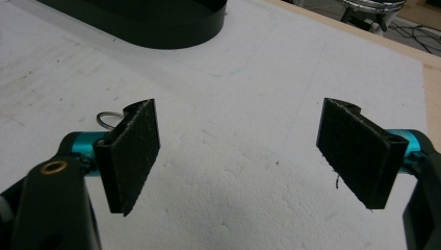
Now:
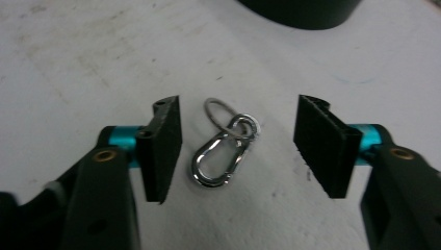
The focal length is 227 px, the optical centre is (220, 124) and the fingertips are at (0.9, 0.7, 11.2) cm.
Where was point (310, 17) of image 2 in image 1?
[187, 38]
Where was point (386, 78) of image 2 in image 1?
[252, 66]
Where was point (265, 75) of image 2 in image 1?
[153, 87]
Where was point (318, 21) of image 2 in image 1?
[194, 39]
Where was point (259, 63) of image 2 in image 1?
[147, 80]
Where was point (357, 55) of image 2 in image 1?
[228, 56]
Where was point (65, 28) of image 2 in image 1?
out of view
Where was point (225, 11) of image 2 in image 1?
[117, 51]
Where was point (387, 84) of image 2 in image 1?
[253, 70]
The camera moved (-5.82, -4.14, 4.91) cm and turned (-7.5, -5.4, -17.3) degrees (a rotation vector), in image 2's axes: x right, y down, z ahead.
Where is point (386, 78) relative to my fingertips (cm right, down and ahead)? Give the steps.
Match in image 1: (252, 66)
Lens distortion: small
Corrected for the turn = (252, 66) rotated by (7.5, 5.4, 17.3) degrees = (297, 48)
Shift in x = 297 − 386 = -89 px
Pixels from centre = 297 − 220 = 77 px
Depth = (focal length × move right − pixels from centre × move ahead) ÷ shift = (227 × (-5.82) − 77 × 4.91) ÷ (-89) = (-1321.14 − 378.07) ÷ (-89) = -1699.21 ÷ (-89) = 19.1 cm
Right of the camera ≈ 14.2 cm
Down from the camera ≈ -3.9 cm
Offset = (right, down, depth) − fingertips = (14.2, -3.9, 19.1) − (0.9, 0.7, 11.2) = (13.3, -4.6, 7.9) cm
Between the fingers? no
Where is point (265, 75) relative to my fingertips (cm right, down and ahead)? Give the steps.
Match in image 1: (153, 87)
Lens distortion: small
Corrected for the turn = (153, 87) rotated by (7.5, 5.4, 17.3) degrees = (192, 42)
Shift in x = 192 − 265 = -73 px
Pixels from centre = 192 − 220 = -28 px
Depth = (focal length × move right − pixels from centre × move ahead) ÷ shift = (227 × (-5.82) − (-28) × 4.91) ÷ (-73) = (-1321.14 − (-137.48)) ÷ (-73) = -1183.66 ÷ (-73) = 16.2 cm
Right of the camera = (x − centre x) × depth ÷ focal length = (265 − 220) × 16.2 ÷ 227 = 3.2 cm
Down from the camera = (y − centre y) × depth ÷ focal length = (75 − 124) × 16.2 ÷ 227 = -3.5 cm
Offset = (right, down, depth) − fingertips = (3.2, -3.5, 16.2) − (0.9, 0.7, 11.2) = (2.3, -4.2, 5.0) cm
Between the fingers? no
